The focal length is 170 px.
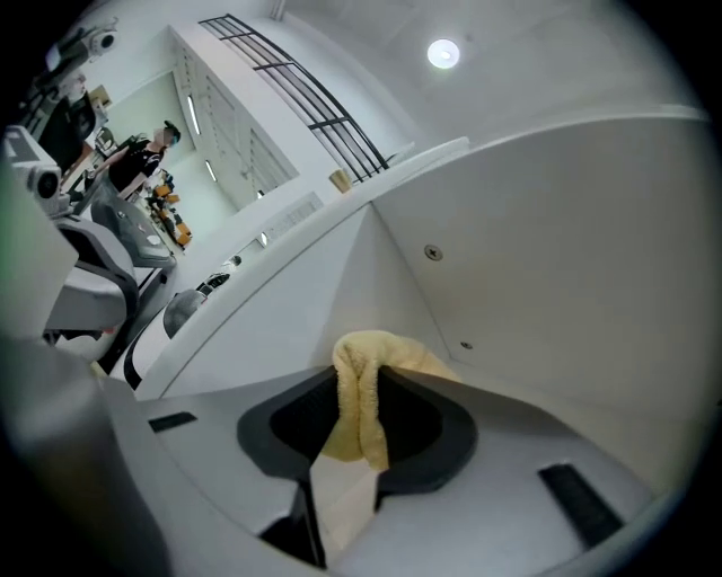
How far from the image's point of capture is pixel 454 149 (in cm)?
21.0

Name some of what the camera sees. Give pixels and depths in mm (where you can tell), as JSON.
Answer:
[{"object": "white wall", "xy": [540, 282]}, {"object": "cloth", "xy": [368, 389], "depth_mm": 92}]

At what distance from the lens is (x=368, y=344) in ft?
0.334

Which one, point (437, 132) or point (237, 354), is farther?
point (437, 132)

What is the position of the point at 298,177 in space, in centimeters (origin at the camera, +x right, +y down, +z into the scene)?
(-61.3, -104.4, 145.5)

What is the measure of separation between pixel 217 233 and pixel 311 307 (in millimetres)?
1573

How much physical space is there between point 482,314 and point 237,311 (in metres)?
0.179

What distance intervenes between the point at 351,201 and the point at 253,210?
1576 mm

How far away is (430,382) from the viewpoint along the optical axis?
7.2cm

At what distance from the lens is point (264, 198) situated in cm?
130.7

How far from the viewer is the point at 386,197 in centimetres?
11.7

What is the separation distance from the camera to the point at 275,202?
4.467ft

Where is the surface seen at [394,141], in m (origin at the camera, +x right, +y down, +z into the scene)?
(0.611, -2.631, 2.571)

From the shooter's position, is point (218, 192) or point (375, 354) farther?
point (218, 192)

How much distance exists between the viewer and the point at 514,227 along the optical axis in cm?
6.7

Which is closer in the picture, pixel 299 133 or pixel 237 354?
pixel 237 354

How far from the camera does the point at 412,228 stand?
12.0cm
